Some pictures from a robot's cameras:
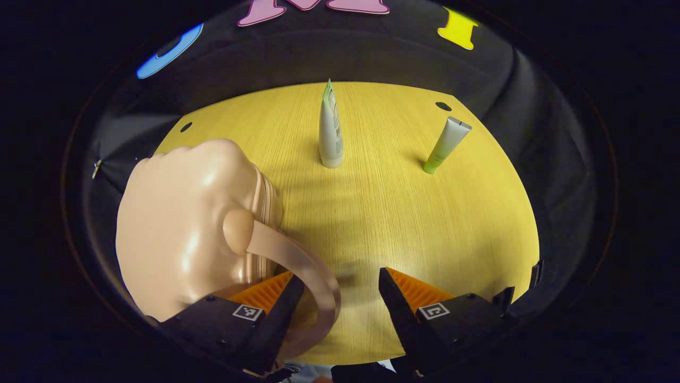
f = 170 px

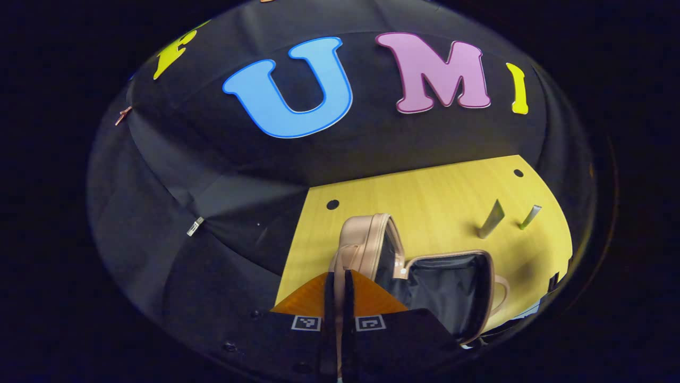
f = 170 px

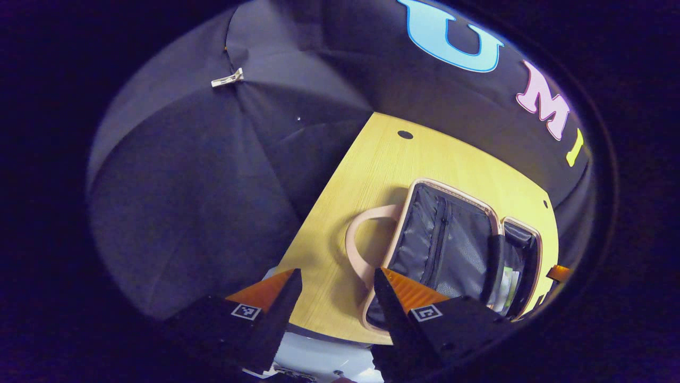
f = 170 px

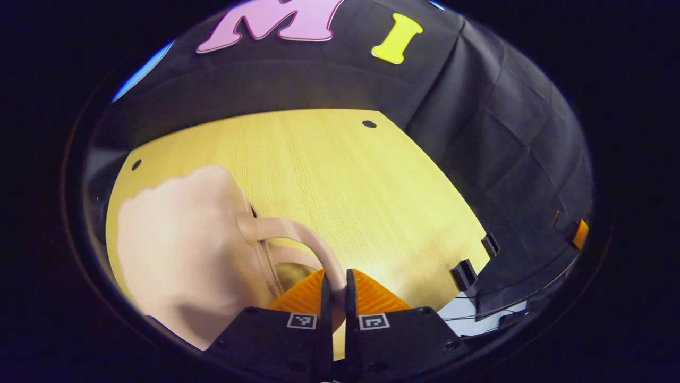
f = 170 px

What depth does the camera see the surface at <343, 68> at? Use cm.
approx. 38.7 centimeters
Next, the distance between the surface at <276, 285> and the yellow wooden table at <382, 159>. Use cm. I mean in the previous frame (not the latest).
approx. 43.6 centimeters
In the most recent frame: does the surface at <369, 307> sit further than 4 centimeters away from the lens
yes
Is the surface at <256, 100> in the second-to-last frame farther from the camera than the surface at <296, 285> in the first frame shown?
yes
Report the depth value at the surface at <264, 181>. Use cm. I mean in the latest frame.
approx. 32.3 centimeters
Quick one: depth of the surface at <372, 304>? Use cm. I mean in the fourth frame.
approx. 8.1 centimeters
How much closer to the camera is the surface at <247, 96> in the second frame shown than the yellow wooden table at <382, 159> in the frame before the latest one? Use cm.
14.4 centimeters
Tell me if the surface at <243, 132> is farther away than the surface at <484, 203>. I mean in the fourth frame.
no
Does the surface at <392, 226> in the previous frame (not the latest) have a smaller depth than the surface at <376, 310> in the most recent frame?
no
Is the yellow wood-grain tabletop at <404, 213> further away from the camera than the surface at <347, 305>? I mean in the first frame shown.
yes
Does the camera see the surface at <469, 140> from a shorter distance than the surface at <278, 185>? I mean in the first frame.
no
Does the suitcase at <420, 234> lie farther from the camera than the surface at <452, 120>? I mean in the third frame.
no
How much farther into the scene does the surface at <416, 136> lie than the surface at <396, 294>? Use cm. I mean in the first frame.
approx. 18.4 centimeters
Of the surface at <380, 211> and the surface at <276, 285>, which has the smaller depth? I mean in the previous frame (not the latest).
the surface at <276, 285>
